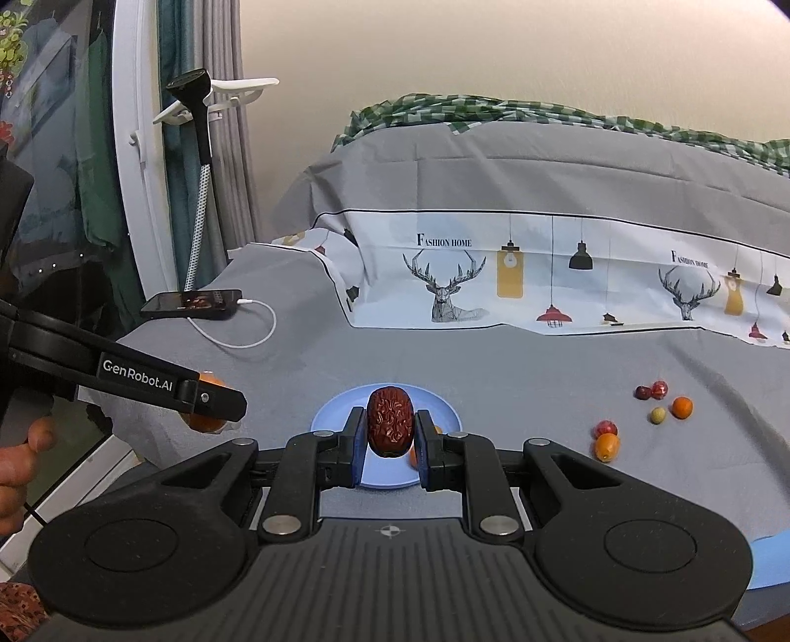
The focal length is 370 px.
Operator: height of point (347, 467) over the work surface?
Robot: 28.8 cm
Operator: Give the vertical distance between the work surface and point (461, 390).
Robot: 0.0 cm
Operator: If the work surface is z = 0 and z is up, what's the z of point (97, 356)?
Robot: 31.3 cm
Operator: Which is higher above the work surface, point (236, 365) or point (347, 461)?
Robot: Point (347, 461)
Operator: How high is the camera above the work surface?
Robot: 36.4 cm
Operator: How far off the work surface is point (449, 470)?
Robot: 28.7 cm
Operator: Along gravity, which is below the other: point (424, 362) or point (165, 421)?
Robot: Point (424, 362)
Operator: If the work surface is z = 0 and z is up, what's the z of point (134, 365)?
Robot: 30.3 cm
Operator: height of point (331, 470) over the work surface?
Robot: 28.8 cm
